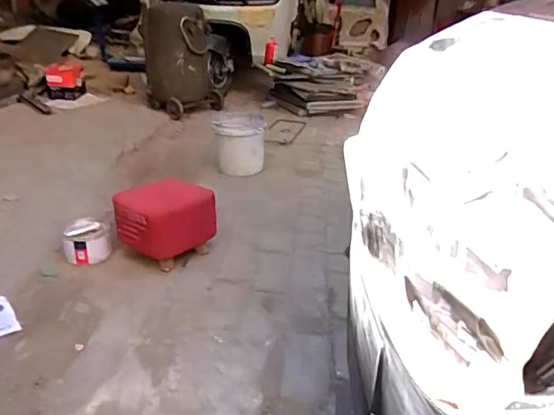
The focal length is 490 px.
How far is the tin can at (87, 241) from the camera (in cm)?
158.2
